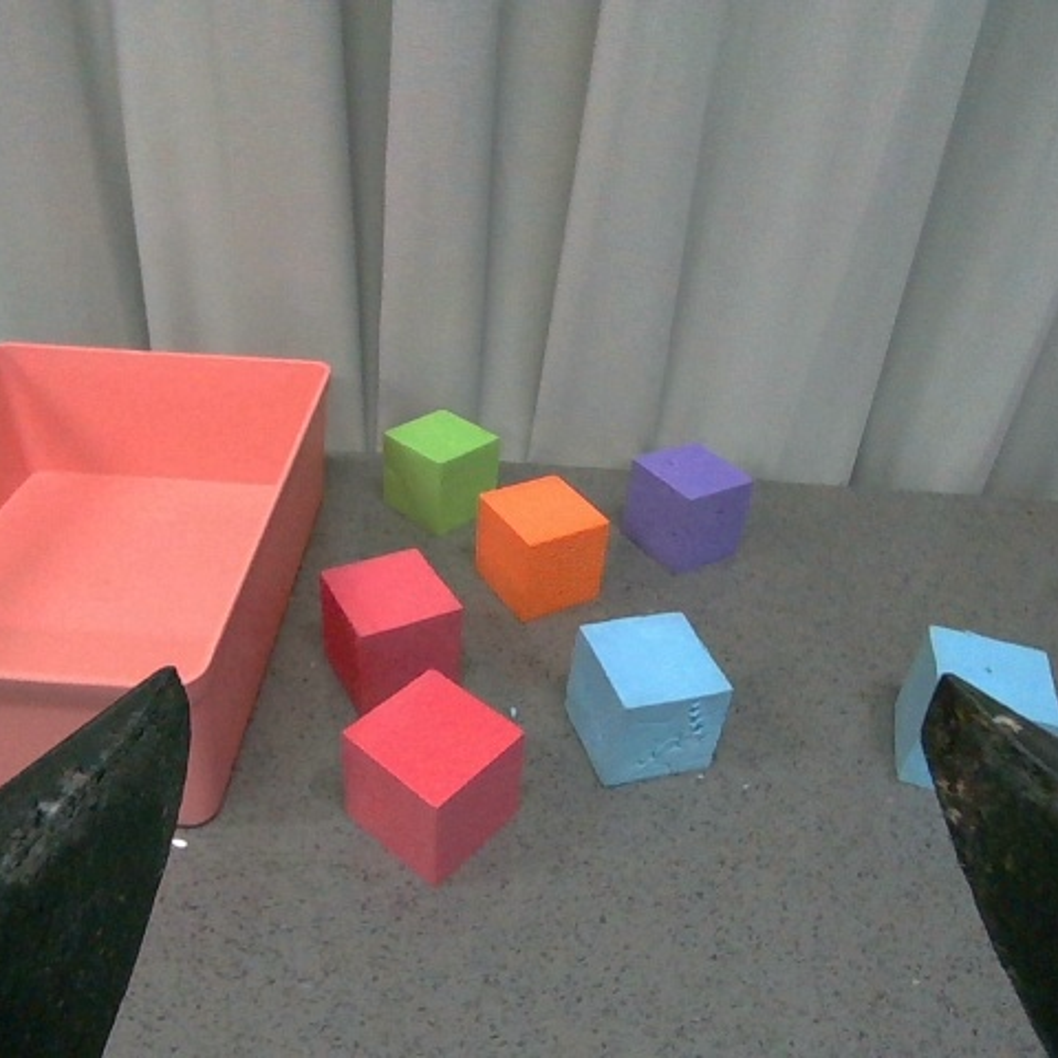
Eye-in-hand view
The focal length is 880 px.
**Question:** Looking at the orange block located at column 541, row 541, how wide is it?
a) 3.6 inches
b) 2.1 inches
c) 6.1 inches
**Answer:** a

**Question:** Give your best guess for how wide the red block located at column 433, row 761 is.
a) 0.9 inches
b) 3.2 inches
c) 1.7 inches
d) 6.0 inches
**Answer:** b

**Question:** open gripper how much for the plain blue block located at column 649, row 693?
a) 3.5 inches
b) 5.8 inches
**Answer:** a

